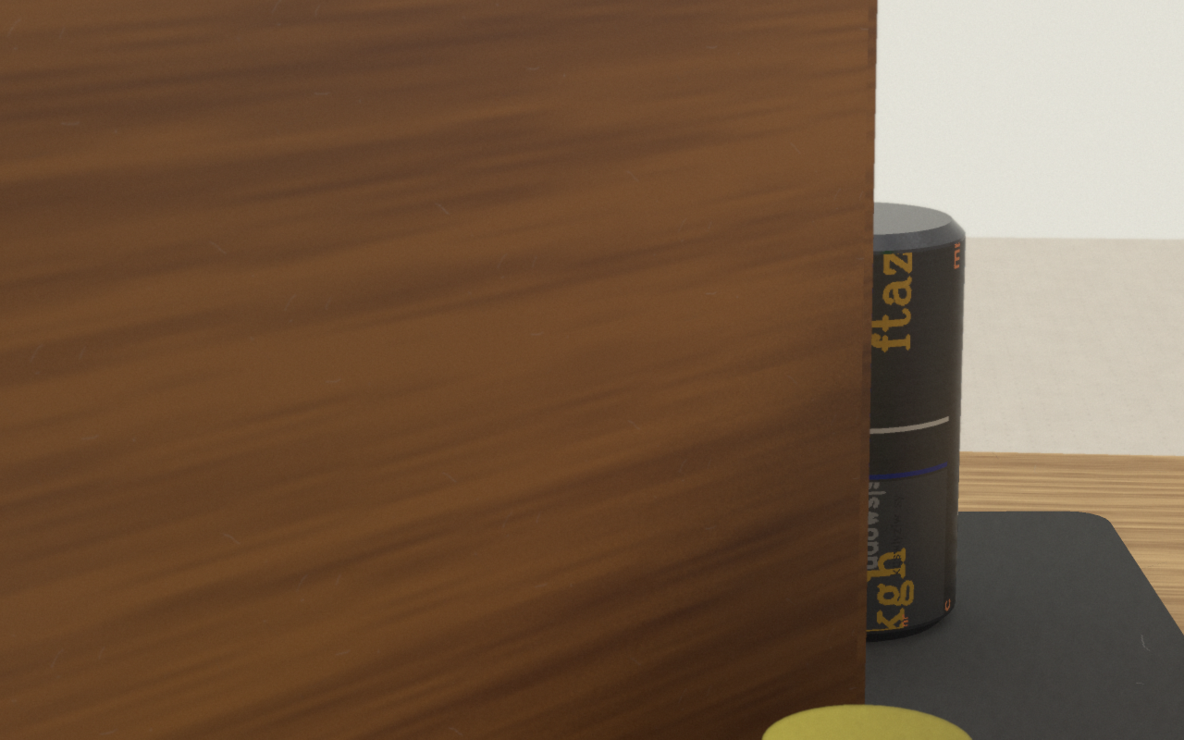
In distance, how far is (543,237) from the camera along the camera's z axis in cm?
48.6

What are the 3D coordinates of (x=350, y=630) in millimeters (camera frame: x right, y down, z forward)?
(-48, 52, 464)

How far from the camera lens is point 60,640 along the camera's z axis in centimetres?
41.4

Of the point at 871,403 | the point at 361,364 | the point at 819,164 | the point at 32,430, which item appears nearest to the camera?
the point at 32,430

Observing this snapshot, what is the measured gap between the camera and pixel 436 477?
47.5cm

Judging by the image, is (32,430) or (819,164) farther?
(819,164)

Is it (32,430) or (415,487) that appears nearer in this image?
(32,430)

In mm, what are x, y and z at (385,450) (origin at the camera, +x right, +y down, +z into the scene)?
(-41, 16, 463)

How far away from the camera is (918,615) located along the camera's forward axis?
684 millimetres

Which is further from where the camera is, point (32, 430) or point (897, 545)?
point (897, 545)

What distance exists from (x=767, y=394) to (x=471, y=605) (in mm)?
101

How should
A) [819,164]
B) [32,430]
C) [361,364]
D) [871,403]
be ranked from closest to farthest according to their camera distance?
[32,430] < [361,364] < [819,164] < [871,403]

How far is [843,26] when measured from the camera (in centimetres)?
54.8

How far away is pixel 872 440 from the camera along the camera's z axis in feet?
2.19

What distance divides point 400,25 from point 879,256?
239 mm

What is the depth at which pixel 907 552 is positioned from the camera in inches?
26.66

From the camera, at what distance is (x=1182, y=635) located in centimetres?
68.8

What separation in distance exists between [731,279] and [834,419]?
0.06 metres

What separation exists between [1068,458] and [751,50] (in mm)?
399

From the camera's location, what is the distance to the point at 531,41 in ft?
1.56

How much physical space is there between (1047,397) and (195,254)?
3418 millimetres

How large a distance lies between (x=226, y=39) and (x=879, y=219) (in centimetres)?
30.1

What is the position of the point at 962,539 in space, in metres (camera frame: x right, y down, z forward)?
(0.124, 0.057, 0.780)
